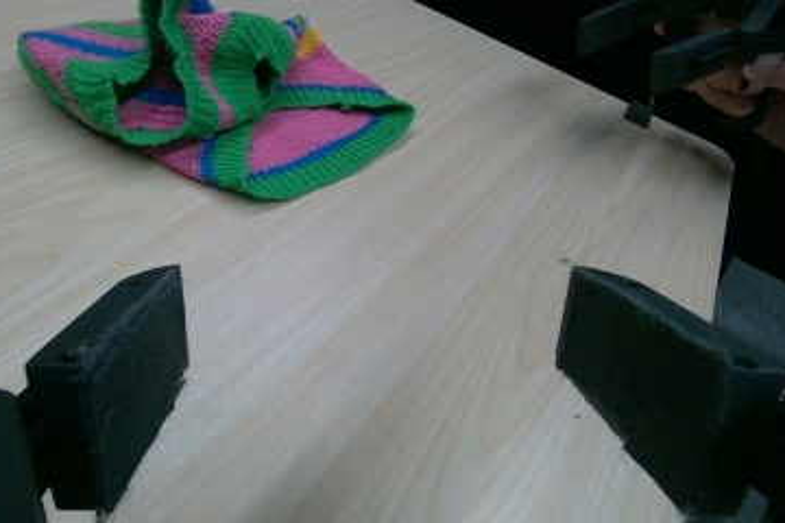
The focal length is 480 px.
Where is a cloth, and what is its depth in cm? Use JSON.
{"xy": [223, 90], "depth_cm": 24.5}
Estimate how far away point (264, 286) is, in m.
0.197
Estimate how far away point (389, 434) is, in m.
0.164
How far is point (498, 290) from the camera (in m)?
0.224
